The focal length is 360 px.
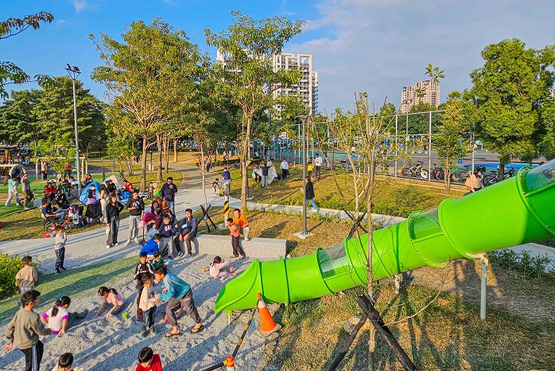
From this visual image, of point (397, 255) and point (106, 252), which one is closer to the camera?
point (397, 255)

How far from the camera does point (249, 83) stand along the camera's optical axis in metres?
15.4

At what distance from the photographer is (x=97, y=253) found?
11.3 meters

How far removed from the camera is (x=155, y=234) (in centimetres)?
1024

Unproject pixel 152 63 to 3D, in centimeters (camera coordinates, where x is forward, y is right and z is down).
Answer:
(2066, -737, -714)

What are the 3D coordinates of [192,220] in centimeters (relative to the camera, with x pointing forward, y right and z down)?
(1117, -268, 110)

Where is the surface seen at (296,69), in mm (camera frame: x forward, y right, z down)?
(15886, 742, -5023)

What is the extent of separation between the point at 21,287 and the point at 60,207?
29.1ft

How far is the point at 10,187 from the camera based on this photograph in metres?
17.5

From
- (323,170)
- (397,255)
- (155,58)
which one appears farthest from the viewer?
(323,170)

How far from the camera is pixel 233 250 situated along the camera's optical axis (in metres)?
10.7

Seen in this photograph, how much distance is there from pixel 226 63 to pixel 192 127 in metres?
11.2

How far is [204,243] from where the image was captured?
11.5 metres

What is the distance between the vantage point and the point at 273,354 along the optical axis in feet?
19.9

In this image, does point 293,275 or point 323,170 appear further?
point 323,170

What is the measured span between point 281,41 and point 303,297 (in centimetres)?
1190

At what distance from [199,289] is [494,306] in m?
6.13

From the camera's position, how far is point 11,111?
48.2 metres

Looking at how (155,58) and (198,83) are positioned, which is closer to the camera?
(155,58)

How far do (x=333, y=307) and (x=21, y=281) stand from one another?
6.62 m

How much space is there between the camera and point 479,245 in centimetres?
498

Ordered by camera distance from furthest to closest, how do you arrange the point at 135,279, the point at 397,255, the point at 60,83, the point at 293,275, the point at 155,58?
the point at 60,83
the point at 155,58
the point at 135,279
the point at 293,275
the point at 397,255

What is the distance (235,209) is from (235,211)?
0.17 feet
